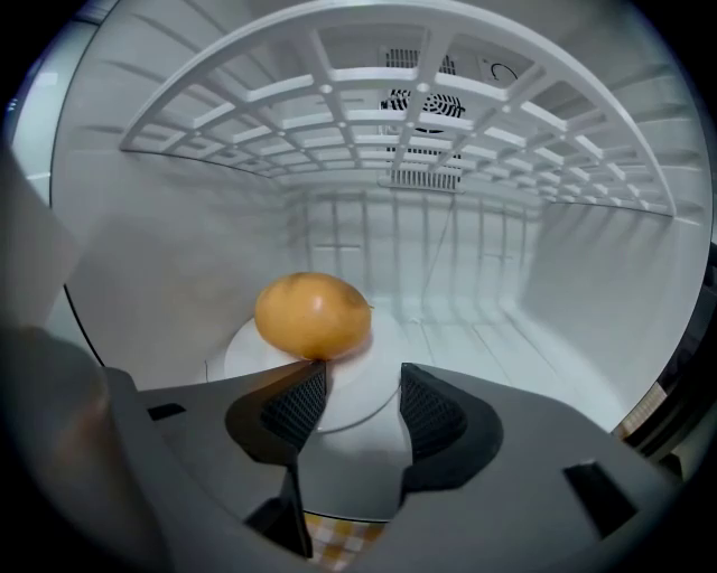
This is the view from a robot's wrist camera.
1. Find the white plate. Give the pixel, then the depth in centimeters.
<253, 351>, 12.1 cm
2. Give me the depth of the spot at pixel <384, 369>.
12.4 cm
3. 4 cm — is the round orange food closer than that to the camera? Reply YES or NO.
NO
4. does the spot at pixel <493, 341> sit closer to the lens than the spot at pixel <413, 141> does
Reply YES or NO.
NO
